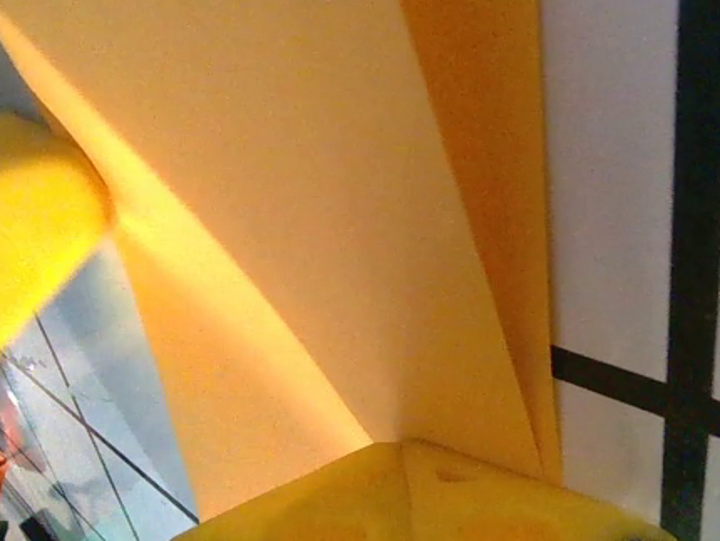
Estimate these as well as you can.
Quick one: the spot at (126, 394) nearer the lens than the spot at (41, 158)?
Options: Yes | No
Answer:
No
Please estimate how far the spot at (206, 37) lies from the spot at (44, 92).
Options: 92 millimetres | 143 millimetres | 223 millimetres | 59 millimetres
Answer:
59 millimetres
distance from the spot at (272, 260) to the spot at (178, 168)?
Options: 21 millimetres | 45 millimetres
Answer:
21 millimetres
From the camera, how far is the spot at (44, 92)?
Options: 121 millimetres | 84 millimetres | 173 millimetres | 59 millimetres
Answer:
121 millimetres
